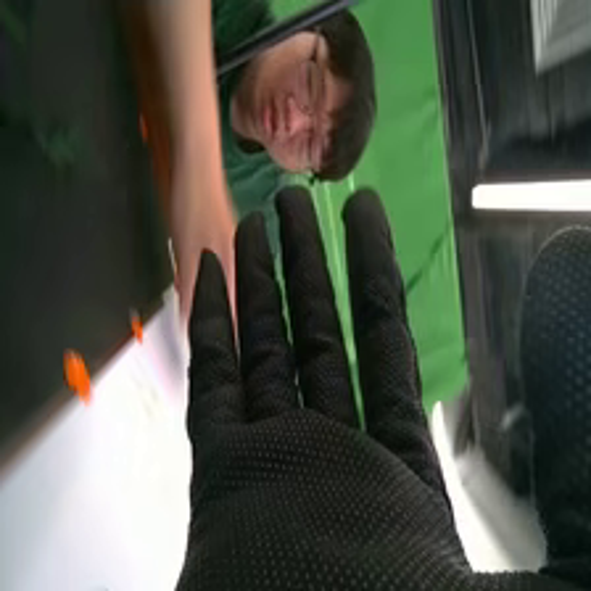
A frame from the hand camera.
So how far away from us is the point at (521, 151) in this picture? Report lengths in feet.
~6.7 ft.
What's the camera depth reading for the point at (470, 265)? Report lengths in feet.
~8.7 ft.
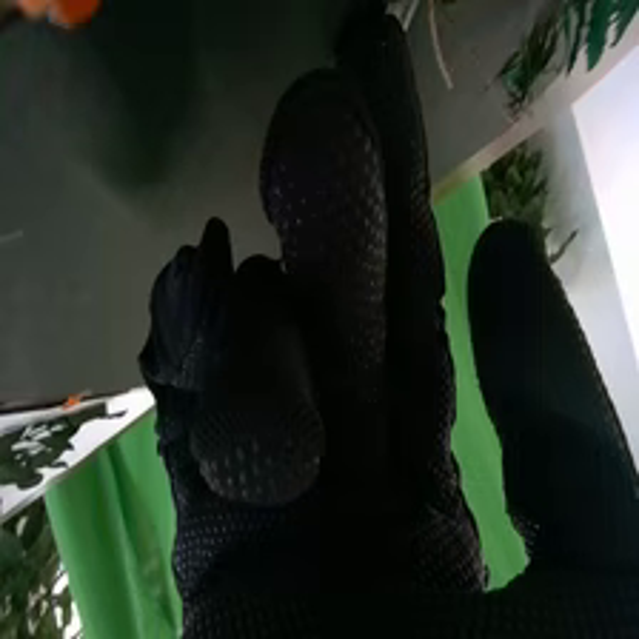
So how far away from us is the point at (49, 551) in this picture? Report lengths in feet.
~7.0 ft.
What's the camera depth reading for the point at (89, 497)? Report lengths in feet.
~4.0 ft.
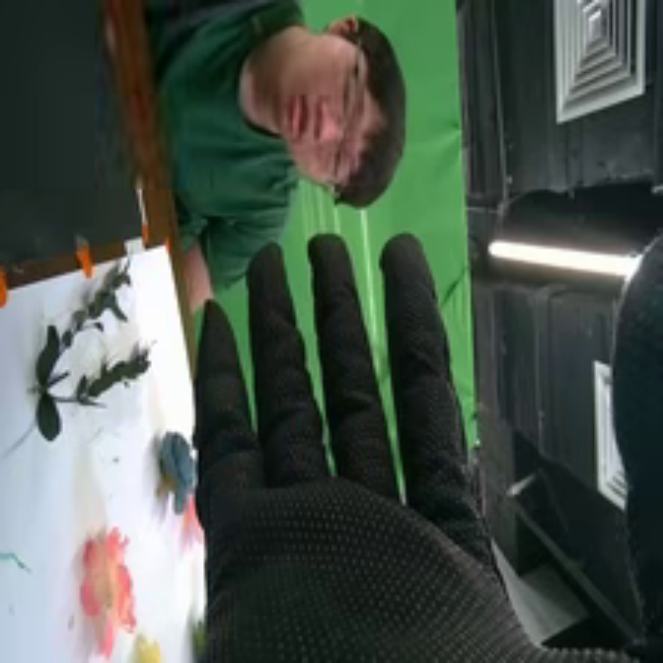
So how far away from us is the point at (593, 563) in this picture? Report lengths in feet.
~6.7 ft.
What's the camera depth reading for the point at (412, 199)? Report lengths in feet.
~5.0 ft.
